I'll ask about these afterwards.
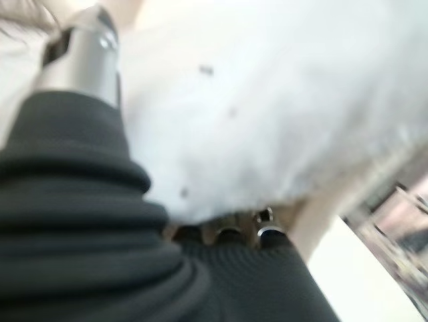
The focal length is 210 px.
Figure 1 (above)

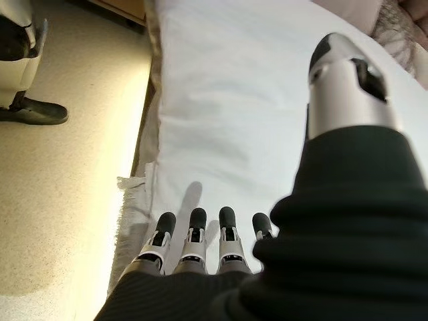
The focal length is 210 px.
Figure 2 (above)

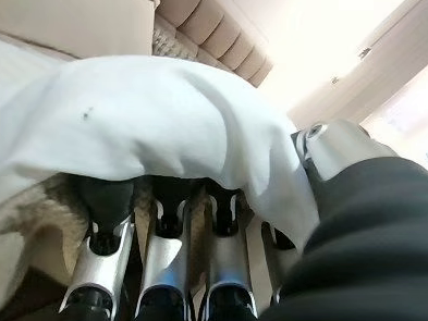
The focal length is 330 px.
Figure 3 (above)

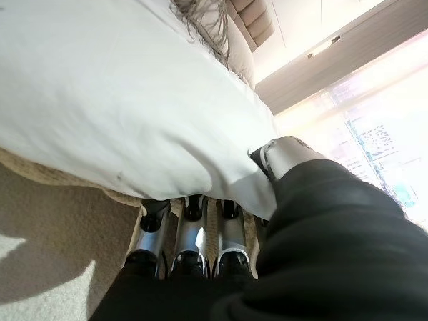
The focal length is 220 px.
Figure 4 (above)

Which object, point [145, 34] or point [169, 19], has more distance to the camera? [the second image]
Point [145, 34]
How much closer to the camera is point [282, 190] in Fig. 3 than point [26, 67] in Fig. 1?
52.0 cm
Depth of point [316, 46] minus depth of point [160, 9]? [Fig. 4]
About 168.1 cm
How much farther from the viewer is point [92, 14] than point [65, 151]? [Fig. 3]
About 90.4 cm
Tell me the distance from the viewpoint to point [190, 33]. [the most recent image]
About 107.8 cm
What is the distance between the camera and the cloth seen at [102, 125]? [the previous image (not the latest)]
About 8.7 cm
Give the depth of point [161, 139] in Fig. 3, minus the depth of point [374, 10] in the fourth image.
-216.5 cm
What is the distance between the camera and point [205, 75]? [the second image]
About 34.0 cm
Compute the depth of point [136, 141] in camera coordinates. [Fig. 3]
About 8.8 cm
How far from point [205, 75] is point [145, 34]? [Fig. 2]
About 76.0 cm
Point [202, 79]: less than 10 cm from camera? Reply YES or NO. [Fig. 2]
NO
